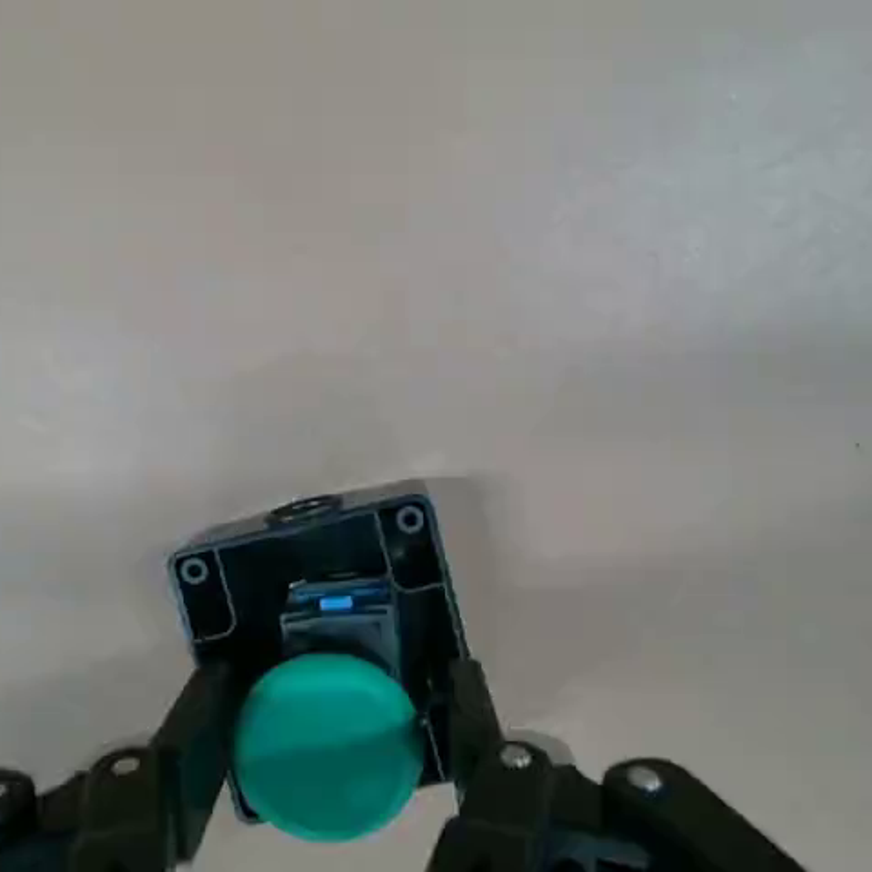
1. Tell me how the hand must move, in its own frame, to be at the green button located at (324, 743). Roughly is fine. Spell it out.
Left: three millimetres, then down: eight millimetres, then back: eleven millimetres.
